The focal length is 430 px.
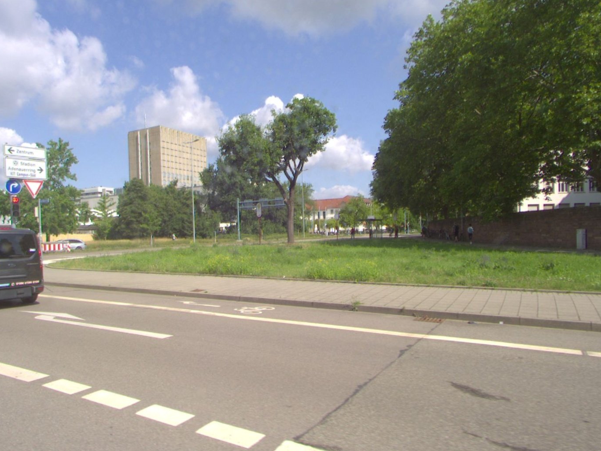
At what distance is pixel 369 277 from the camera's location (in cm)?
1233

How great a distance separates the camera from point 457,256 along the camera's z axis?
21470 mm

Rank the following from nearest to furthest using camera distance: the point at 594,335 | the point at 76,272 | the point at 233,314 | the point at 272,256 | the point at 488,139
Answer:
the point at 594,335 < the point at 233,314 < the point at 76,272 < the point at 272,256 < the point at 488,139

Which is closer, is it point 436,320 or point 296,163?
point 436,320

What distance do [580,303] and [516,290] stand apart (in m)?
1.55

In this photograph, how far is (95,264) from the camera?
19151 mm

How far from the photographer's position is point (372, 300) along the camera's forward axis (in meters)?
9.82

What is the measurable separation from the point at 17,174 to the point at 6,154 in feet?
2.84

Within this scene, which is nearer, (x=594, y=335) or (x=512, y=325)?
(x=594, y=335)

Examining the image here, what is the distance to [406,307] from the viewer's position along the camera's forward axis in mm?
8887

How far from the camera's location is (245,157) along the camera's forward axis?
31723mm

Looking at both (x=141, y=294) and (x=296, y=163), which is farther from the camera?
(x=296, y=163)

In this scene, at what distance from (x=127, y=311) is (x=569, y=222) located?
88.7 ft

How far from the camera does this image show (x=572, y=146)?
21.7m

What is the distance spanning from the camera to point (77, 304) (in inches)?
387

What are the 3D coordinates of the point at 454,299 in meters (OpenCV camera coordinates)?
(3.30, 1.56, 9.67)

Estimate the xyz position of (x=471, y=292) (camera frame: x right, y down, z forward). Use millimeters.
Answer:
(3977, 1520, 10498)

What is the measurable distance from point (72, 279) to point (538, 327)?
1394cm

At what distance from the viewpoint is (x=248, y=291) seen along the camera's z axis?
36.6 feet

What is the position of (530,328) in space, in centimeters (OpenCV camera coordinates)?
(385, 167, 760)

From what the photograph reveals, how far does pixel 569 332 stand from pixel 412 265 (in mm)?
9214

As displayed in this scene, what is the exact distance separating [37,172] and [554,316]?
18.9 metres

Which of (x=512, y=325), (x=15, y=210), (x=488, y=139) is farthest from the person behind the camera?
(x=15, y=210)
